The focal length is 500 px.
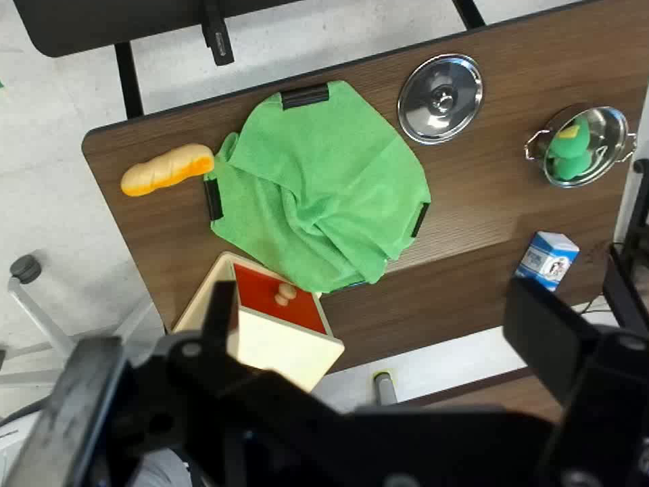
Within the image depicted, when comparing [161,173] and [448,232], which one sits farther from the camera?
[448,232]

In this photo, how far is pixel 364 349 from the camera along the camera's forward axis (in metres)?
0.74

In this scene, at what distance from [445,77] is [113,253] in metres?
1.15

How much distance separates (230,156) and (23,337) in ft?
4.34

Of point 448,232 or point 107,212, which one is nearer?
point 448,232

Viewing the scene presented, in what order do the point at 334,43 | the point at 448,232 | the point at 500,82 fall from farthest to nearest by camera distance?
the point at 334,43 → the point at 448,232 → the point at 500,82

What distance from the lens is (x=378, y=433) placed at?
0.08 metres

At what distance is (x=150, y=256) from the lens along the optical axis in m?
0.57

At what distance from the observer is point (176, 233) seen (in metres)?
0.56

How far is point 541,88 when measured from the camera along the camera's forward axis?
22.17 inches

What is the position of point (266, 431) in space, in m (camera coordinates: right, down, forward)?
(-0.010, 0.031, 0.082)

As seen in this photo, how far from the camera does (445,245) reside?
0.66m

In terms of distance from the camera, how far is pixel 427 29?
1245 mm

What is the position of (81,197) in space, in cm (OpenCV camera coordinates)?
(-64.4, -12.1, 127.3)

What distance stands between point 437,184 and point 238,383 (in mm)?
542

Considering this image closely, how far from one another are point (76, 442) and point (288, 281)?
53.7 cm

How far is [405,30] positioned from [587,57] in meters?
0.76

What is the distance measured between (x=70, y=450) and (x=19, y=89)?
4.154ft

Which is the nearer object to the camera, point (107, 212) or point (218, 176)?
point (218, 176)

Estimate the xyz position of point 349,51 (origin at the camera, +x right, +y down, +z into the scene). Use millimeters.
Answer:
(61, -474, 1235)

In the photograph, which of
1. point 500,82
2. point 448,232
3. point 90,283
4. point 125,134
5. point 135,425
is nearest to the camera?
point 135,425

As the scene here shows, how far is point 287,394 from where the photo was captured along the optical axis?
0.297 feet

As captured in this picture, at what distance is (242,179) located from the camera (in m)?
0.53
